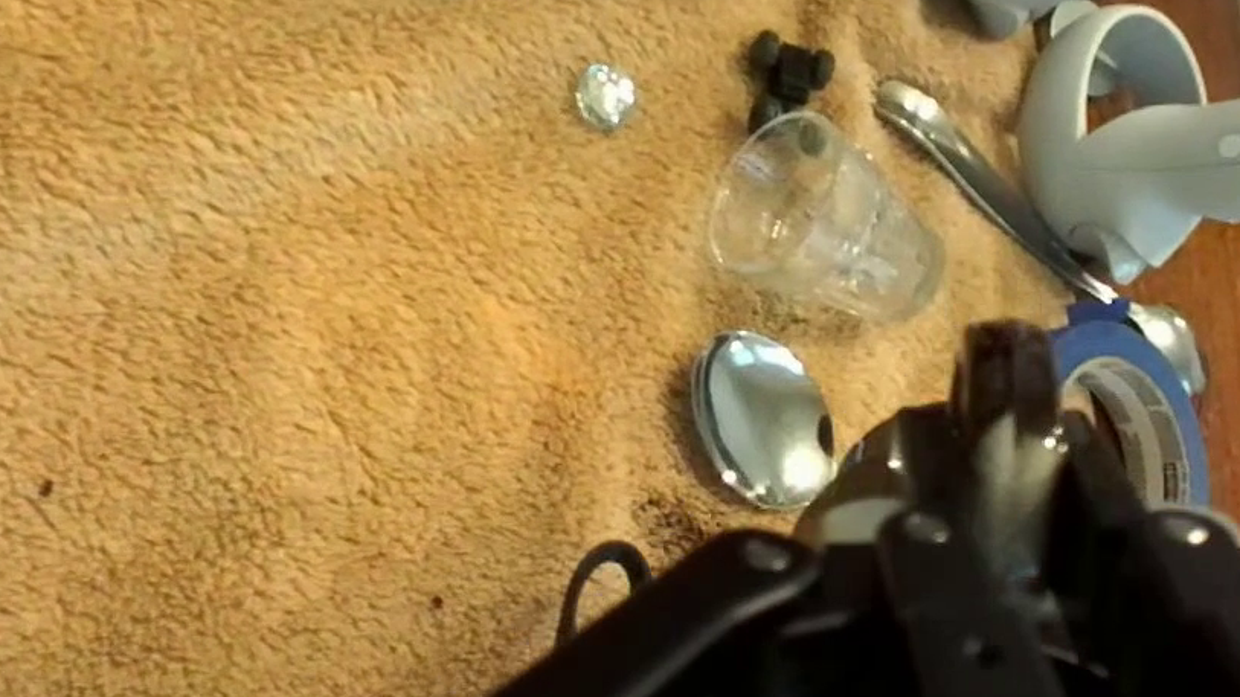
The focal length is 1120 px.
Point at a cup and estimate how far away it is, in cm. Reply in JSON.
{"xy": [816, 232], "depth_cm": 32.9}
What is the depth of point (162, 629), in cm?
23.9
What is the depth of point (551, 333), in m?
0.303
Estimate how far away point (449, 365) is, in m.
0.284
